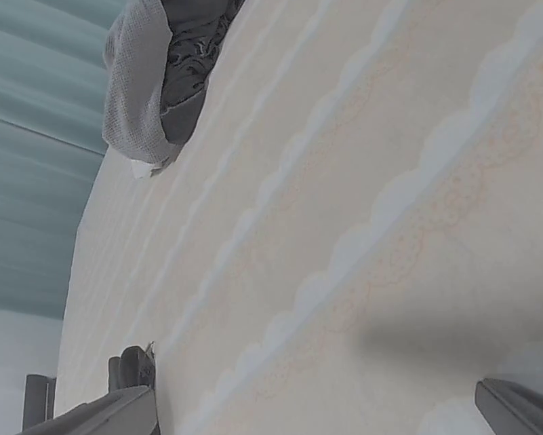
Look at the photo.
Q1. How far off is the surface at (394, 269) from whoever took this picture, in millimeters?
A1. 119

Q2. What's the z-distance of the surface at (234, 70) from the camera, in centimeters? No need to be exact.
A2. 32

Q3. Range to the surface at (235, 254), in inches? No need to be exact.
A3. 9

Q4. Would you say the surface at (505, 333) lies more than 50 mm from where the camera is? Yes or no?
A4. Yes

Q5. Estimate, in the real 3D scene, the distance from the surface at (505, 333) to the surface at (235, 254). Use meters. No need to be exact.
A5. 0.16

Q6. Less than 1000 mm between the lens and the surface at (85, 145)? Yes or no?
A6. No

